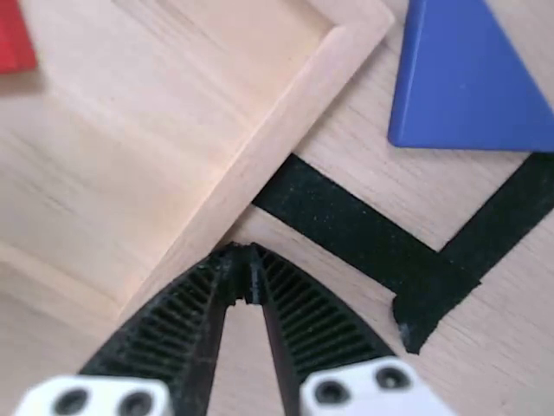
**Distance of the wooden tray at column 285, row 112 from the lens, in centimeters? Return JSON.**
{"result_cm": 10.5}

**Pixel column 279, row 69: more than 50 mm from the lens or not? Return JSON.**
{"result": true}

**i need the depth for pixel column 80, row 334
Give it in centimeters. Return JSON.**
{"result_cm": 13.2}

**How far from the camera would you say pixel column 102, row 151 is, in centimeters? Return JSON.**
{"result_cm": 10.8}

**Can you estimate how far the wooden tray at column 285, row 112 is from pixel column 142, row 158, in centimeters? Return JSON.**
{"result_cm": 4.1}

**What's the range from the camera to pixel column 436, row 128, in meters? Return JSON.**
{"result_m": 0.099}

